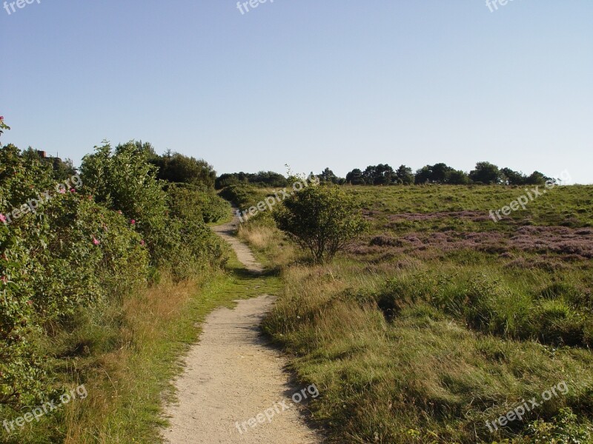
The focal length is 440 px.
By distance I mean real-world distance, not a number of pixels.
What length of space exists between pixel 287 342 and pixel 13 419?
186 inches

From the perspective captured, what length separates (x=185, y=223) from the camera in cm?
1467

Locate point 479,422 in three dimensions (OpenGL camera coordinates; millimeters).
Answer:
(1810, -1987, -4406)

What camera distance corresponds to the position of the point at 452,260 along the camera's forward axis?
1666 centimetres

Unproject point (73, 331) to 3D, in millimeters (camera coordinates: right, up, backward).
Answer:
(-3414, -1676, -6816)

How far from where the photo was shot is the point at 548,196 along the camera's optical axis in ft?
119

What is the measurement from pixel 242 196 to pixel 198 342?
50.3m

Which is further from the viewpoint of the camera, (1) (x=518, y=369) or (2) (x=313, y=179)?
(2) (x=313, y=179)

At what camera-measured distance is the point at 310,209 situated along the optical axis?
667 inches

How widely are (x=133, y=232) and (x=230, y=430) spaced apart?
5598 mm

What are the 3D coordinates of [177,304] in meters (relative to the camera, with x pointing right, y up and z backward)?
(-2.59, -1.80, -9.70)

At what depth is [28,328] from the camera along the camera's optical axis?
4473mm

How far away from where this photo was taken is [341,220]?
1711cm

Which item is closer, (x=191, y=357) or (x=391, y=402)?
(x=391, y=402)

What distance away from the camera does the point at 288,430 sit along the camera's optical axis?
5.08 metres

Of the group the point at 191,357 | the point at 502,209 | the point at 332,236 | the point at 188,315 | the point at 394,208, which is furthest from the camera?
the point at 394,208

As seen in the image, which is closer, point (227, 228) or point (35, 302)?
point (35, 302)

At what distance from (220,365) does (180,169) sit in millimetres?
36977

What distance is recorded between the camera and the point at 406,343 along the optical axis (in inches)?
265

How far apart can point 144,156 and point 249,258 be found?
9864 millimetres

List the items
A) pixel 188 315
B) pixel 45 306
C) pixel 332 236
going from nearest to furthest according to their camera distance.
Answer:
pixel 45 306, pixel 188 315, pixel 332 236

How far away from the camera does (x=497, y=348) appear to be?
6.05m

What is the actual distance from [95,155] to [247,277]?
741cm
